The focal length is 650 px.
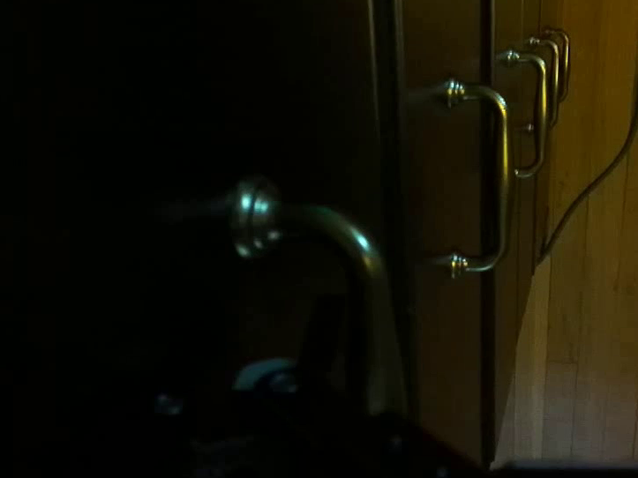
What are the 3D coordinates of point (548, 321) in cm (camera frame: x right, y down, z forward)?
(47.3, 17.0, 128.7)

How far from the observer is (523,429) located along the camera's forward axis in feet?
4.599

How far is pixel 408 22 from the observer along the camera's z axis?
262 millimetres

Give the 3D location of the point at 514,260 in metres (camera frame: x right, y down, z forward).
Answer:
(0.196, 0.022, 0.632)

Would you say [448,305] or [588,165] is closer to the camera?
[448,305]

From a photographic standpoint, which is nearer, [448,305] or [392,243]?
[392,243]

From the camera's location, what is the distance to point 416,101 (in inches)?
11.17

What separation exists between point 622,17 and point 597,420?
0.816 m

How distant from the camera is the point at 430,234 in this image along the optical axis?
0.325 m

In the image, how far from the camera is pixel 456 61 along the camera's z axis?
0.352 m

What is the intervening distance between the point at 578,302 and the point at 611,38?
0.506 m

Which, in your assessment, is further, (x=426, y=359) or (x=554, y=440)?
(x=554, y=440)

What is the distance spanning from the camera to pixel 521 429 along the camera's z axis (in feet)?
4.605

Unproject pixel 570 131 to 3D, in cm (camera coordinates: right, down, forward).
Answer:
(45.9, -19.7, 114.2)

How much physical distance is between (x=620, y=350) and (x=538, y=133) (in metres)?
0.891

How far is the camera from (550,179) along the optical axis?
1183mm

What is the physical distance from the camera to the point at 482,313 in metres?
0.481

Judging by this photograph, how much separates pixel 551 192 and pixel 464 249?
0.884 m

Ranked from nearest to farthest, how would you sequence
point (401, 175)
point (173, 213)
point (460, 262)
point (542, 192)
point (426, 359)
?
1. point (173, 213)
2. point (401, 175)
3. point (426, 359)
4. point (460, 262)
5. point (542, 192)

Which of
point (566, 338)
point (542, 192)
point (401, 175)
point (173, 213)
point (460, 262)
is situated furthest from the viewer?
point (566, 338)

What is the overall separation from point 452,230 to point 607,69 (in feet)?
2.895

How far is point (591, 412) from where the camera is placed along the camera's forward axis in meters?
1.318

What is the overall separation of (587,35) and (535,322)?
1.872 feet
